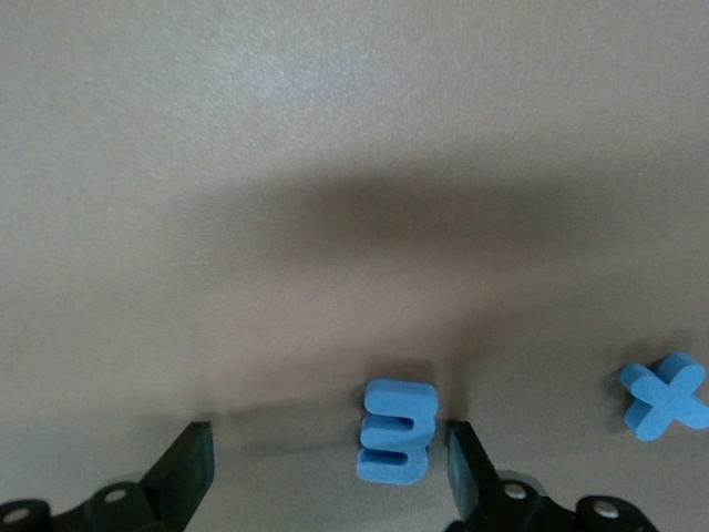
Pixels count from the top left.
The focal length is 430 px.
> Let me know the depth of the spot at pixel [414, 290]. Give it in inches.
5.4 in or so.
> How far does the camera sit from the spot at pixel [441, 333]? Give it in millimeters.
It's about 140 mm away.
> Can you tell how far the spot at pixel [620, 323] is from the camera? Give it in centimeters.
Around 13.6 cm.
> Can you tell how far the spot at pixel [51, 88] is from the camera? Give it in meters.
The camera is 0.123 m from the spot at pixel [51, 88].
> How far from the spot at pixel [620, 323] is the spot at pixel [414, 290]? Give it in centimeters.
The distance is about 6.7 cm.
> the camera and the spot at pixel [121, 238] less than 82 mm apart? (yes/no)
no
